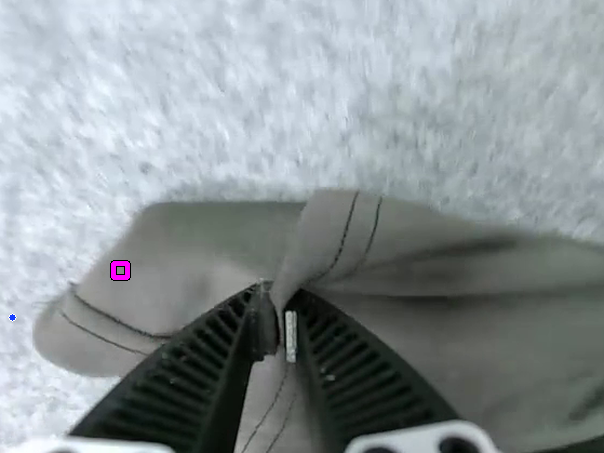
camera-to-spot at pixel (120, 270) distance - 6.5 in
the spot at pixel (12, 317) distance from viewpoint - 7.5 in
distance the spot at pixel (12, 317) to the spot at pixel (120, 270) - 2.4 in
